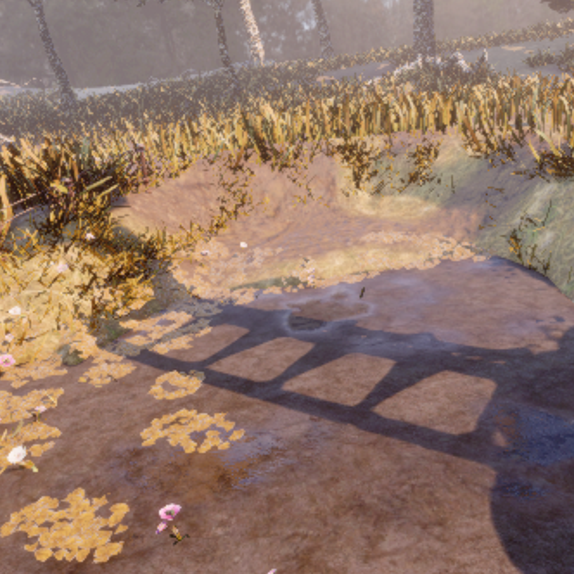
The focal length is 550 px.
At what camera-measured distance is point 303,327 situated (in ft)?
26.1

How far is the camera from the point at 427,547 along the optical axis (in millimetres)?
3798

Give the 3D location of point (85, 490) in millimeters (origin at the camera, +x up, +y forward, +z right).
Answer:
(-1847, 5151, -1787)

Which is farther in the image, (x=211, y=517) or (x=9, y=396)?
(x=9, y=396)

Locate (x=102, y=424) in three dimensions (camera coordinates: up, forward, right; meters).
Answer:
(-1.51, 6.23, -1.97)

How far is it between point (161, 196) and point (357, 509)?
9.55 metres

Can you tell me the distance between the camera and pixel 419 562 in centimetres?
368

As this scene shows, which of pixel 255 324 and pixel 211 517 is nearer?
pixel 211 517

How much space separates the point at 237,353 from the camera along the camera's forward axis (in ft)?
24.4

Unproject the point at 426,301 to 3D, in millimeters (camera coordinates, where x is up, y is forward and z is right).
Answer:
(-231, 8181, 2133)

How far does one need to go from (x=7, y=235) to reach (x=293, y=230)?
18.0ft

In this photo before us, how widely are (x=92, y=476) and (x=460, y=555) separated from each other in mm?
3445

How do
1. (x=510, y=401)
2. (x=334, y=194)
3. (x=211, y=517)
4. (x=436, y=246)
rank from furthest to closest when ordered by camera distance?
(x=334, y=194)
(x=436, y=246)
(x=510, y=401)
(x=211, y=517)

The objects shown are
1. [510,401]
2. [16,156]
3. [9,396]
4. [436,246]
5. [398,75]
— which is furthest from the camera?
[398,75]

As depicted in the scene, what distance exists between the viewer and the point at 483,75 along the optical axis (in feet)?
95.6

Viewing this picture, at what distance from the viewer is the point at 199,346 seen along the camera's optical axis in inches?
309

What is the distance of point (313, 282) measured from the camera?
974cm

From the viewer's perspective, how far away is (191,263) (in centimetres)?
1111

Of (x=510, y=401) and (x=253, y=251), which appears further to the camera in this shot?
(x=253, y=251)

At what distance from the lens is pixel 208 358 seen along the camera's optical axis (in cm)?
743

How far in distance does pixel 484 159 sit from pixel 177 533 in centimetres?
1059

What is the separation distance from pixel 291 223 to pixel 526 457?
9396 millimetres

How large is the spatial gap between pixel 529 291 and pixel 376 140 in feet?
25.0
